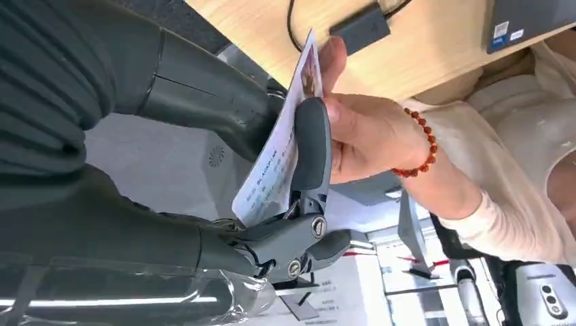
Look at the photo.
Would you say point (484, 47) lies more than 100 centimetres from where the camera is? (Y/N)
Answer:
N
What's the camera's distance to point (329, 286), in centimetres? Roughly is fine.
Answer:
494 centimetres
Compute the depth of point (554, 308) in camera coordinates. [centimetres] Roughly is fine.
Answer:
126 centimetres
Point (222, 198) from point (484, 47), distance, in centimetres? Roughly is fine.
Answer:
90 centimetres
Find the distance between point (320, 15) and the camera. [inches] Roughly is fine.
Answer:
15 inches
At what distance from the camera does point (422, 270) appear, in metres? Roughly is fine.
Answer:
3.11 metres
